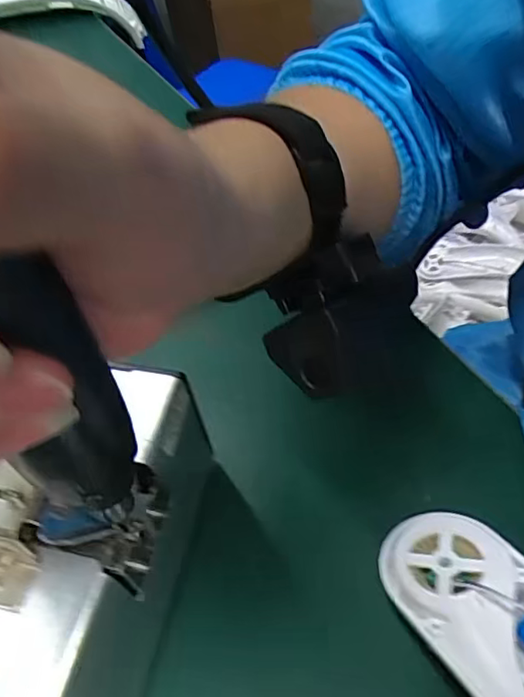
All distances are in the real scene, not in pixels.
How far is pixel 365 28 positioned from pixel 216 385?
18.6 cm

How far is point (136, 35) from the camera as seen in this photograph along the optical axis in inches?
25.22

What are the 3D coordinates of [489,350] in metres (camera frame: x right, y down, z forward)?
(0.162, 0.001, 0.417)

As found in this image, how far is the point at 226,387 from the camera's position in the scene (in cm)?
29.7

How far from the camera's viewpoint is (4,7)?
0.60 meters

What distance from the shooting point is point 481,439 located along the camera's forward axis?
0.30 meters

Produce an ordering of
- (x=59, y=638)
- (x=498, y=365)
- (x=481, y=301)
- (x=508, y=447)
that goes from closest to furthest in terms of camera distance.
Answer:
(x=59, y=638) < (x=508, y=447) < (x=498, y=365) < (x=481, y=301)

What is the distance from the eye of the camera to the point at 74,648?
185 mm

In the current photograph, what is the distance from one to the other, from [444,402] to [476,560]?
0.301 ft

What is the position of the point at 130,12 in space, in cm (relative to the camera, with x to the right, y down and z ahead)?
(-14.7, -37.7, 63.9)

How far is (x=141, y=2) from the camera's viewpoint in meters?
1.38

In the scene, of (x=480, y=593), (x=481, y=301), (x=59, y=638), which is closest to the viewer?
(x=59, y=638)

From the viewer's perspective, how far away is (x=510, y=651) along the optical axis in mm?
214

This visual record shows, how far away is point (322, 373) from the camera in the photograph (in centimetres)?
20.6

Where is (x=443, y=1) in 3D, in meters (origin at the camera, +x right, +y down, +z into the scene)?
(0.072, -0.139, 0.225)

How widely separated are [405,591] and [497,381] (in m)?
0.19

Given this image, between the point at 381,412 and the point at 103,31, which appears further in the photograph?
the point at 103,31

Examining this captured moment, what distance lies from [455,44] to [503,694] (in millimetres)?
238

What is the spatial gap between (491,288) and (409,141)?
64.3 centimetres

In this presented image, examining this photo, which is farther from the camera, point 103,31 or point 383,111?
point 103,31

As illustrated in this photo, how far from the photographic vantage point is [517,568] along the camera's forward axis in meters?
0.23

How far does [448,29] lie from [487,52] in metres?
0.02

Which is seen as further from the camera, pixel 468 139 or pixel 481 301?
pixel 481 301
